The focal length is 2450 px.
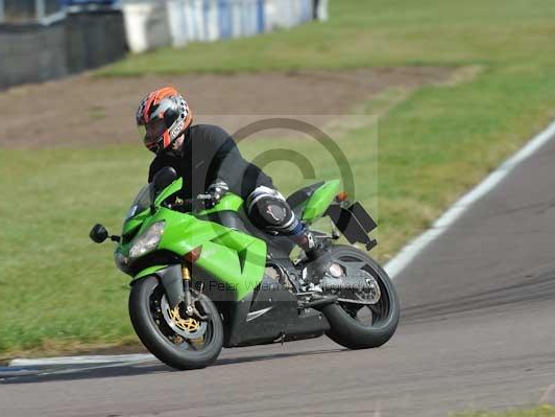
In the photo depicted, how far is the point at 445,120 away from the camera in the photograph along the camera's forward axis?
40.0 meters

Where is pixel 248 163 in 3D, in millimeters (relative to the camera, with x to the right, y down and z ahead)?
(-179, -279, 15243)

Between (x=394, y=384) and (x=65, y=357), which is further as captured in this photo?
(x=65, y=357)

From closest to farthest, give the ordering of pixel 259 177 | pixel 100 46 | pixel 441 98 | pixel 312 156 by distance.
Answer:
1. pixel 259 177
2. pixel 312 156
3. pixel 441 98
4. pixel 100 46

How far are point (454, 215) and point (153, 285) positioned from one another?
12009mm

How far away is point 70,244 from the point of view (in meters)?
24.7

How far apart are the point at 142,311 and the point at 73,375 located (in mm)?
1657

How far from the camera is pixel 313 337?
50.1ft

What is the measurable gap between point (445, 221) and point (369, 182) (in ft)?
16.6

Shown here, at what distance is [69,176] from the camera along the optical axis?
3417 cm

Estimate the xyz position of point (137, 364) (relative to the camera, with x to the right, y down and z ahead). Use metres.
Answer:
(-0.91, 1.01, 15.83)

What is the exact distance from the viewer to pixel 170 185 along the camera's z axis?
1460 centimetres

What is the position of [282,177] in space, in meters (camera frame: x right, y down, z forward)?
(0.06, -0.41, 32.41)

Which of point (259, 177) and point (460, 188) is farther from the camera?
point (460, 188)

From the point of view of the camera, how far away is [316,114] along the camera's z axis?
4294cm

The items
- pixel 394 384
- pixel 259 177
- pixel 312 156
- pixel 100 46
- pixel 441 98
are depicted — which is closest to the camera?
pixel 394 384

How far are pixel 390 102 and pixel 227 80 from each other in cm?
788

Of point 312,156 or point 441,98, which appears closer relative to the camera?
point 312,156

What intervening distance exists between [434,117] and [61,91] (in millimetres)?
13806

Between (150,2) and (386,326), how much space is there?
57702mm

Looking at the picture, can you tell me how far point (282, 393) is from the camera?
1270 centimetres

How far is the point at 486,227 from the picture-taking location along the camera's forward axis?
79.0 feet

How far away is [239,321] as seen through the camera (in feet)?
47.9
